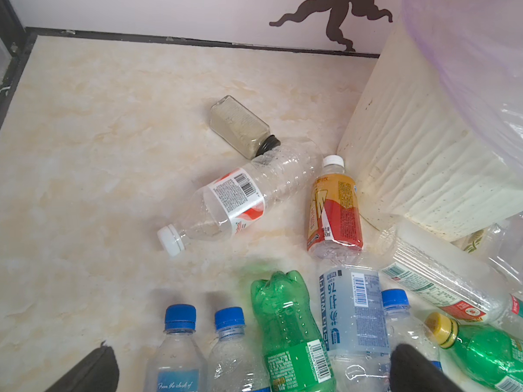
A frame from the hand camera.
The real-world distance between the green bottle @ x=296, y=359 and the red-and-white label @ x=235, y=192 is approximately 16.7 cm.
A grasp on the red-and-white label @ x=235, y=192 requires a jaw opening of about 4.5 cm.
